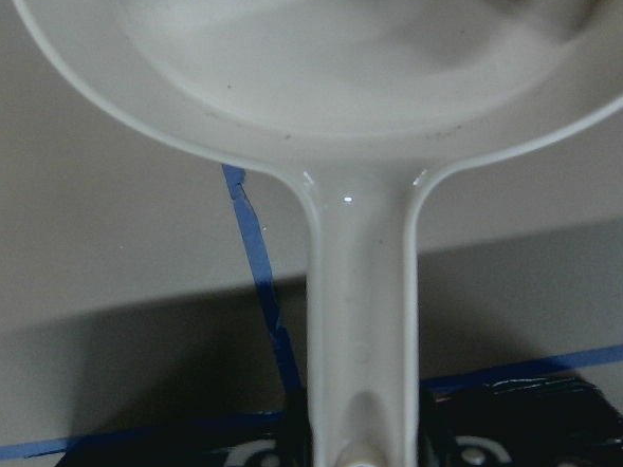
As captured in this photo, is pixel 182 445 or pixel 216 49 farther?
pixel 182 445

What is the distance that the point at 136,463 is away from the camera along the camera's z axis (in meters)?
0.249

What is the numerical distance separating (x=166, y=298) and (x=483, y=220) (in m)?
0.161

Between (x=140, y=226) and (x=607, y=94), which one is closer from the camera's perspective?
(x=607, y=94)

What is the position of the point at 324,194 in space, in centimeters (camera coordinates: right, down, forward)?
(0.4, -1.1, 14.3)

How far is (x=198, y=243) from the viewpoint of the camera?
0.240 meters

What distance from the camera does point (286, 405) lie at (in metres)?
0.132

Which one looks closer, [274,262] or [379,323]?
[379,323]

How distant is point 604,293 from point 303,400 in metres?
0.180

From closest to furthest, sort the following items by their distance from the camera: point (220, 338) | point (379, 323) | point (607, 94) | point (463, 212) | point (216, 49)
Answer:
point (379, 323)
point (607, 94)
point (216, 49)
point (463, 212)
point (220, 338)

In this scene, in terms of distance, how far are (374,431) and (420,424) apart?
0.57 inches

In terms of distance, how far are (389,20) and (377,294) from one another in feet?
0.366

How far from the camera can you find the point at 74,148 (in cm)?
22.8

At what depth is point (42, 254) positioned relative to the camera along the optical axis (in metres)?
0.245

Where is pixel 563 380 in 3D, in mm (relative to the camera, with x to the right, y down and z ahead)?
(129, 76, 247)

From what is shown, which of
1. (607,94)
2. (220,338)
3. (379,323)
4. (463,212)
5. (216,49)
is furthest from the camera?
(220,338)

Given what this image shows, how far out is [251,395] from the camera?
0.870 feet

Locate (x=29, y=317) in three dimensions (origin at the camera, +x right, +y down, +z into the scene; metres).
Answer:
(-0.146, 0.044, 0.256)

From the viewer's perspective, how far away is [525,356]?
251 millimetres

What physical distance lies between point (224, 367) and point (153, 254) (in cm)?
7.1

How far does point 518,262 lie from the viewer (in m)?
0.236

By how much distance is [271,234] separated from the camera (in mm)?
236

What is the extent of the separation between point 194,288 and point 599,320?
204 millimetres
